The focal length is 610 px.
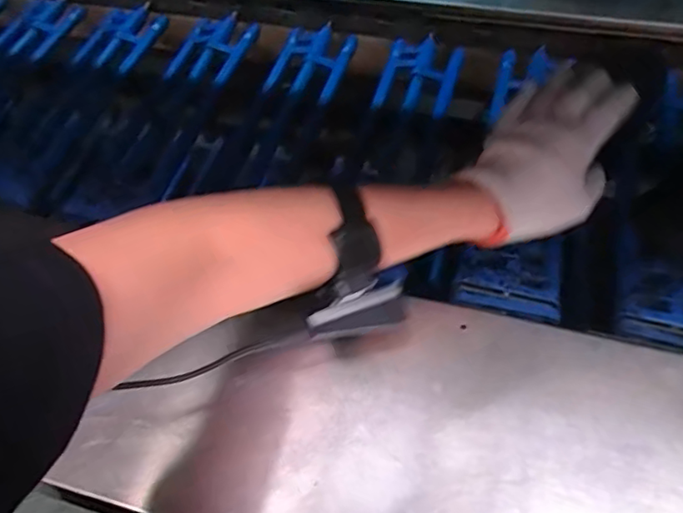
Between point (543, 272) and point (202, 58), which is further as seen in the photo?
point (202, 58)

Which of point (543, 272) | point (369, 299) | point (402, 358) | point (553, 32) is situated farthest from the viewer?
point (553, 32)

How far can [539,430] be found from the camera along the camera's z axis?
45.7 centimetres

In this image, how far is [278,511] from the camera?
0.43 m

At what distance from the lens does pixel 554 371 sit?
48.2 centimetres

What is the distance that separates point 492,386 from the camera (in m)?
0.48

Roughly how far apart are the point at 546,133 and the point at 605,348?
0.17m

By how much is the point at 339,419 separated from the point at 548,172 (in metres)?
0.24

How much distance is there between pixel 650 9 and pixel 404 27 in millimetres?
296

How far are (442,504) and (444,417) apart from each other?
0.200 feet

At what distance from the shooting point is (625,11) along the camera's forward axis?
753 millimetres

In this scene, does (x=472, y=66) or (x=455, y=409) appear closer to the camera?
(x=455, y=409)

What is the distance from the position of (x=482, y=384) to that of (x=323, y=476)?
140mm

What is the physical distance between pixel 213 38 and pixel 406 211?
0.54m

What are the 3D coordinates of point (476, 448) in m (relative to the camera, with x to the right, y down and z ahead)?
(0.098, 0.139, 0.452)

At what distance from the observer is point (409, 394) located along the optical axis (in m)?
0.48

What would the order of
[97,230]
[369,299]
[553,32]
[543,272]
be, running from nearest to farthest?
[97,230] < [369,299] < [543,272] < [553,32]

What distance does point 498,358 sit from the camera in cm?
49.2

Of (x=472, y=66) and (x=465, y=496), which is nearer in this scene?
(x=465, y=496)

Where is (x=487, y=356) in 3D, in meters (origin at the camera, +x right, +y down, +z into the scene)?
(0.115, 0.079, 0.493)

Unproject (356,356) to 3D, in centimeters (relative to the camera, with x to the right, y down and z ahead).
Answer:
(1.2, 8.2, 50.2)

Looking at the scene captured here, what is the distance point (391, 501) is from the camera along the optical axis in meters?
0.44

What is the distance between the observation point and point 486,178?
466mm
